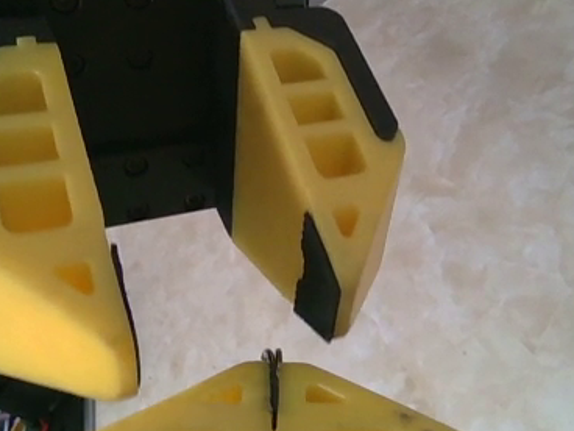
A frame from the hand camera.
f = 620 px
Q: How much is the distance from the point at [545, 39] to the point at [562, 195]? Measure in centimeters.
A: 14.6 centimeters
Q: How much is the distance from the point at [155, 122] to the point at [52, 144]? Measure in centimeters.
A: 5.4 centimeters
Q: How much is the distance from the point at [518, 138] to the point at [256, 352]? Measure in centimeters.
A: 24.8 centimeters
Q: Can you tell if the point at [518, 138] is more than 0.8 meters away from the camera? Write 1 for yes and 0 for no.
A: 0
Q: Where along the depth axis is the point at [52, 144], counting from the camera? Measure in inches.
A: 4.1 inches
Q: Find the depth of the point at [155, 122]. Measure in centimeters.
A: 15.7 centimeters
